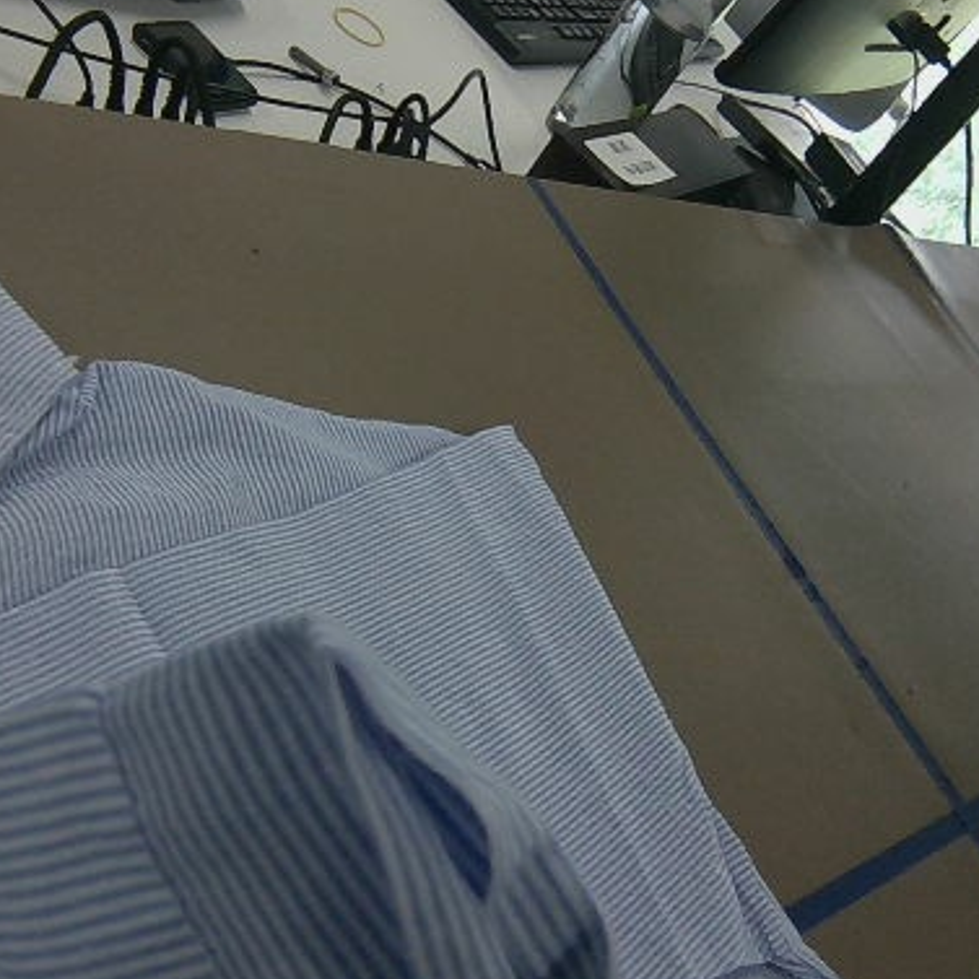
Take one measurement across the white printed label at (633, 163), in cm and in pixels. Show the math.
Physical size ≈ 5.1 cm
Opposite edges: (605, 135), (653, 183)
Apparent size = sqrt((653 - 605)^2 + (183 - 135)^2) = 68 px
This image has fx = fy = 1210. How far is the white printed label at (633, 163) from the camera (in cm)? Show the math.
Distance from the camera = focal length * physical size / apparent size = 1210 * 5.1 / 68 = 90.8 cm
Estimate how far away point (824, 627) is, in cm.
54.9
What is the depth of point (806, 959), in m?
0.39
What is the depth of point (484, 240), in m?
0.61
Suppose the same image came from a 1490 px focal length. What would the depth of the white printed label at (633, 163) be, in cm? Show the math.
Distance from the camera = focal length * physical size / apparent size = 1490 * 5.1 / 68 = 111.7 cm
